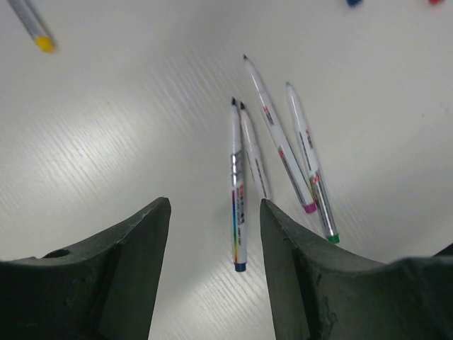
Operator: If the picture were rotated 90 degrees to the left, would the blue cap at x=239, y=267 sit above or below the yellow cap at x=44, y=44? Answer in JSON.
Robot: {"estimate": "above"}
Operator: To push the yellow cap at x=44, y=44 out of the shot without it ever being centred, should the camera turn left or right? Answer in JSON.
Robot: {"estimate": "right"}
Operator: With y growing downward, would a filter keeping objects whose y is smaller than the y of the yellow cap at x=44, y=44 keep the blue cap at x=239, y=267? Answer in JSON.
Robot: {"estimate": "no"}
